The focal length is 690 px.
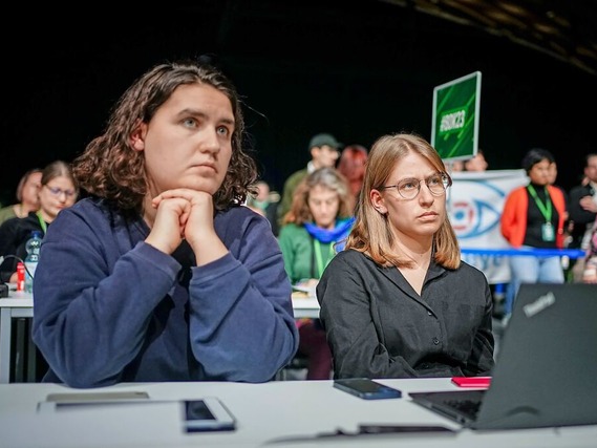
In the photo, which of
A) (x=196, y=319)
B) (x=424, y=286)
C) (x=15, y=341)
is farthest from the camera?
(x=15, y=341)

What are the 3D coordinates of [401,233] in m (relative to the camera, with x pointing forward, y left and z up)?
(2.06, -0.30, -0.03)

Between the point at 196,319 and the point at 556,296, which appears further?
the point at 196,319

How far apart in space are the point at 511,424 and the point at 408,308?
910 millimetres

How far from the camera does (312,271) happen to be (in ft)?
13.7

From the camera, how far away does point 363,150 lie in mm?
5577

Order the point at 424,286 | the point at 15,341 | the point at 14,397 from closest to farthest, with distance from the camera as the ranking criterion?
1. the point at 14,397
2. the point at 424,286
3. the point at 15,341

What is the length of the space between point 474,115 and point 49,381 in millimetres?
2752

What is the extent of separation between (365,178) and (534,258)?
4.43 metres

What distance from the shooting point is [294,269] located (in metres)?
4.18

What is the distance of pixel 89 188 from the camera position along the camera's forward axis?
5.23 feet

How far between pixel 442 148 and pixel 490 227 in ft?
9.73

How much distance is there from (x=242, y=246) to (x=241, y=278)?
203 millimetres

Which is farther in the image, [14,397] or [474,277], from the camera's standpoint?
[474,277]

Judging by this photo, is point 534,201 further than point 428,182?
Yes

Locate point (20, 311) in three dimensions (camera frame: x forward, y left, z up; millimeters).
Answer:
(2768, 1122, -351)

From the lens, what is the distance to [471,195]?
22.2ft

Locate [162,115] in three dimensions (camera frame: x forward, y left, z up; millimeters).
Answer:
(1463, 290, 230)

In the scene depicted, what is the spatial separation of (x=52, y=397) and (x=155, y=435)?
0.33m

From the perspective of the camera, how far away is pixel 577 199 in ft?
22.7

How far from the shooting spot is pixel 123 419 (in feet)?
3.36

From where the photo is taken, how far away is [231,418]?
3.35ft

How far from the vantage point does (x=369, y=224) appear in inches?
82.1
